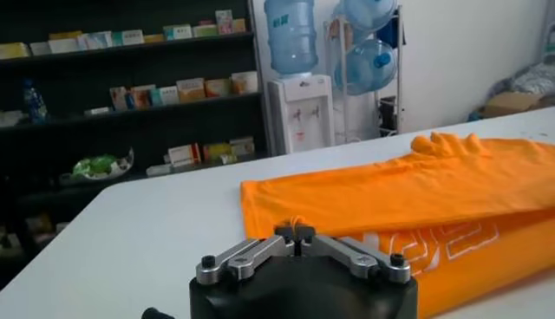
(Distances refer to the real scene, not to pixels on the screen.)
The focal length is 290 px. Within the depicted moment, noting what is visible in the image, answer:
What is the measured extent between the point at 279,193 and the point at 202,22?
1.412m

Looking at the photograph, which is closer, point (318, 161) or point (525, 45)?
point (318, 161)

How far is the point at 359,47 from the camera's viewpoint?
1593 millimetres

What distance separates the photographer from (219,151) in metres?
1.774

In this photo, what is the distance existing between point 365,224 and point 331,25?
145.0 centimetres

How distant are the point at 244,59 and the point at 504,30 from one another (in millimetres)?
1864

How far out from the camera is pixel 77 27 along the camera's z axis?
151.3cm

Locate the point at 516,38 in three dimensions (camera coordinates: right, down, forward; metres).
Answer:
(1.712, -0.895, 2.045)

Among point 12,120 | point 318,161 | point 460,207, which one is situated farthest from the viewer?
point 12,120

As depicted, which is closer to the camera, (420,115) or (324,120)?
(324,120)

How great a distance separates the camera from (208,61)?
5.555 ft

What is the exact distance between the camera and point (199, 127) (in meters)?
1.777

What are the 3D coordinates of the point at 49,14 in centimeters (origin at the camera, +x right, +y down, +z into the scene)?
(-120.3, -77.1, 147.5)

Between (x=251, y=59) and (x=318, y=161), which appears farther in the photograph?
(x=251, y=59)

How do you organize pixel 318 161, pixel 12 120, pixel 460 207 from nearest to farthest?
pixel 460 207 → pixel 318 161 → pixel 12 120

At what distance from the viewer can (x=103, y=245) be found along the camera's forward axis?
37.3 cm

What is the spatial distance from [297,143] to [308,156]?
1.019m

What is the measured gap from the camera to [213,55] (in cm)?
168.9

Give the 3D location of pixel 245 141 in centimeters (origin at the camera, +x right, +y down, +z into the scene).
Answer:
(-21.4, -12.7, 178.0)

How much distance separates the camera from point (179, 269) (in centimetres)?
31.0

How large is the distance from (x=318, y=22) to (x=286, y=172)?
1.489 metres

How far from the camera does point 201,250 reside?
338 mm

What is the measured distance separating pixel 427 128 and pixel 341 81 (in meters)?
0.943
